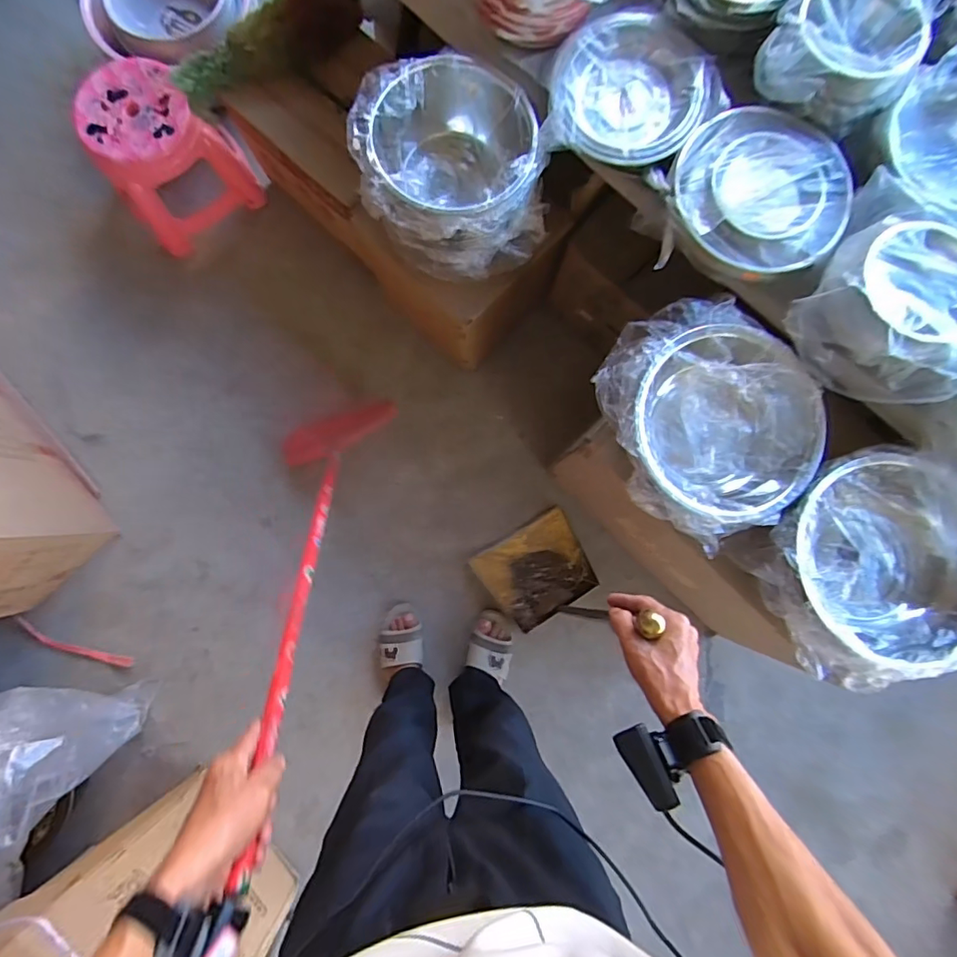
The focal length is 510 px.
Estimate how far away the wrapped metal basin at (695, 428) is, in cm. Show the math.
Edge pixels: (615, 342), (800, 497)
Physical size ~ 38.7 cm
Apparent size = sqrt((800 - 615)**2 + (497 - 342)**2) = 241 px
Depth = focal length * physical size / apparent size = 510 * 38.7 / 241 = 81.9 cm
